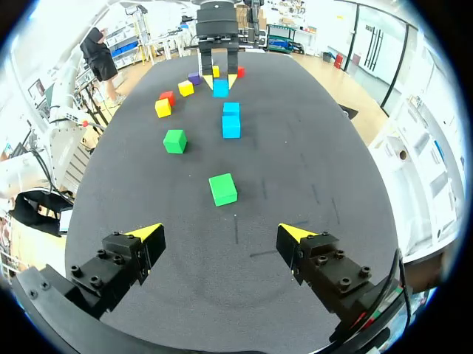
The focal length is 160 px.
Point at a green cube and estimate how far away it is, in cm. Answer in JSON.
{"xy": [222, 189], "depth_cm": 19.4}
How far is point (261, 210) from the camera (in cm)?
20.8
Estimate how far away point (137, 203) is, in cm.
21.7
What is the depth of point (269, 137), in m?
0.278
